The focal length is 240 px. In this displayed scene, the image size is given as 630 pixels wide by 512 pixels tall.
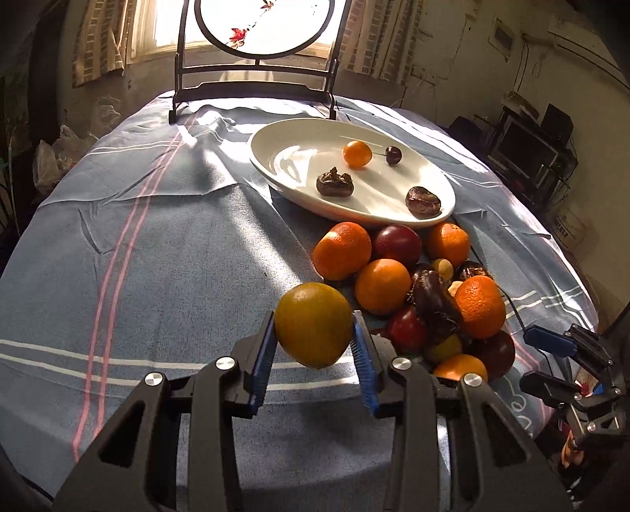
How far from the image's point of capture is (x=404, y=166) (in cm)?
32.8

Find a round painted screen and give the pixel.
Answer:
(265, 28)

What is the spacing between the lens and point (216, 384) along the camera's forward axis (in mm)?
65

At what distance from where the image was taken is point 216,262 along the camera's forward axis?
0.550 feet

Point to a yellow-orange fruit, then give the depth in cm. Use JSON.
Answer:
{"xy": [312, 323], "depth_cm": 9.8}

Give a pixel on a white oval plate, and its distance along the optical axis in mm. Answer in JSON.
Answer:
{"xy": [299, 133], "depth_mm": 316}

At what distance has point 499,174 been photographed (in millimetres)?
868

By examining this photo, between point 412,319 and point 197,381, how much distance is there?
12.2cm

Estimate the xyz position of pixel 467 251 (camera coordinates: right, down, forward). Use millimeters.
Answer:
(144, -7, 192)

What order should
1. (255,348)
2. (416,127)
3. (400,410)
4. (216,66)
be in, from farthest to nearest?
(416,127), (216,66), (255,348), (400,410)

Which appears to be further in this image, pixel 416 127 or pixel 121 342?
pixel 416 127

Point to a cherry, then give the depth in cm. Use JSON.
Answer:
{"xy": [392, 155], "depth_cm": 31.7}

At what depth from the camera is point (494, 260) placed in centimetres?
22.4

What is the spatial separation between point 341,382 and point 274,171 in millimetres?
214

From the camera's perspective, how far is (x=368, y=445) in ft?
0.31

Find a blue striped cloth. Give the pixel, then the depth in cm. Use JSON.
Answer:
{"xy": [157, 244], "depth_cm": 16.7}

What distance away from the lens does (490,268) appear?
223 mm

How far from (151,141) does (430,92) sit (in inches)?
58.16

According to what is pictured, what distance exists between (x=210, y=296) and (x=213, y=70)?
49.1 cm

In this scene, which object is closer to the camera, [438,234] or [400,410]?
[400,410]

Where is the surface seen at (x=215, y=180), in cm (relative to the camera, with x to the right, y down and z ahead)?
(-9.7, -7.8, 22.0)

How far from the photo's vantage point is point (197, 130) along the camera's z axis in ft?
1.04

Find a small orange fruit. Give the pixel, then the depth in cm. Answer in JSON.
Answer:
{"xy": [357, 154], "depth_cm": 28.0}
